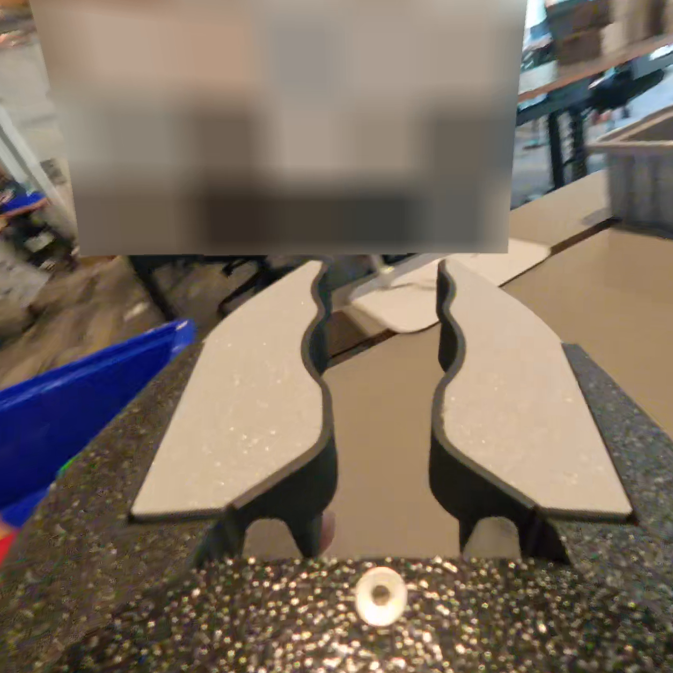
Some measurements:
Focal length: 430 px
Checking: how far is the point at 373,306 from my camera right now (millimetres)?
529 millimetres
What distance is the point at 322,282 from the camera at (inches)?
4.6 inches
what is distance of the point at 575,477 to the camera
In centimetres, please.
6.4 centimetres
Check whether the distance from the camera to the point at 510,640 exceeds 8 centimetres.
No
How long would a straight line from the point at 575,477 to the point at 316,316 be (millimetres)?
61 millimetres
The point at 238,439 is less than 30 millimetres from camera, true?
No
